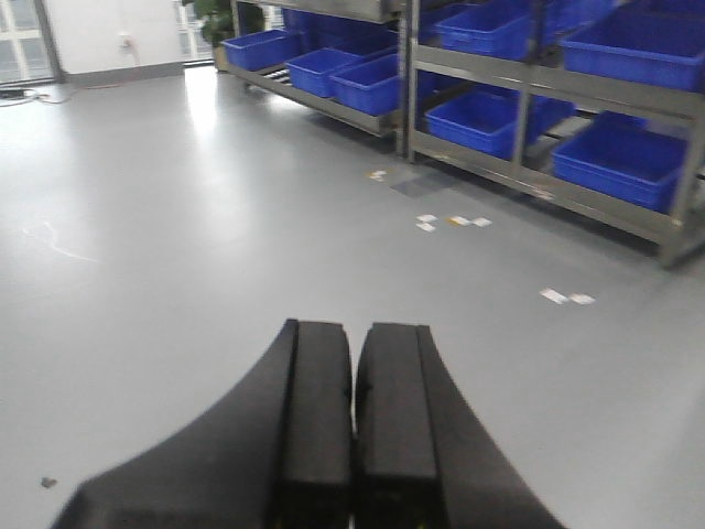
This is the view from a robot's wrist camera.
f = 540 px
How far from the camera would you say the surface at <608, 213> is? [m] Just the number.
1.965

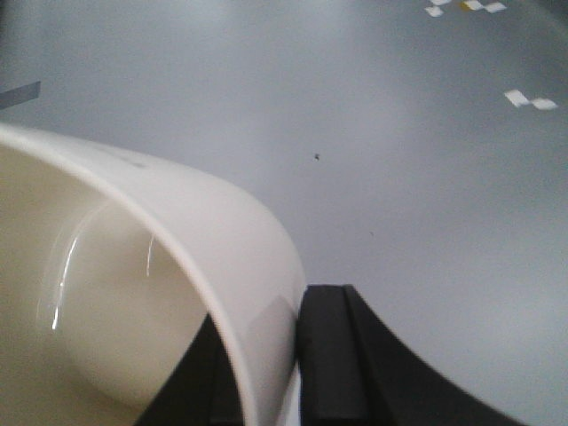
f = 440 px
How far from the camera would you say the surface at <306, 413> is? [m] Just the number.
0.082

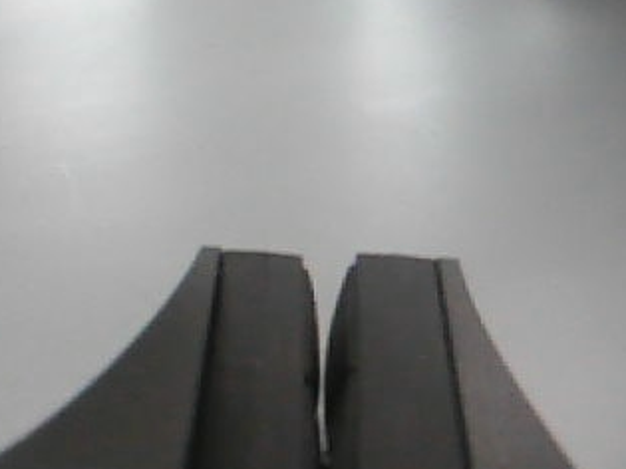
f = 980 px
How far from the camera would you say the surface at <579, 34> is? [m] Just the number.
2.317

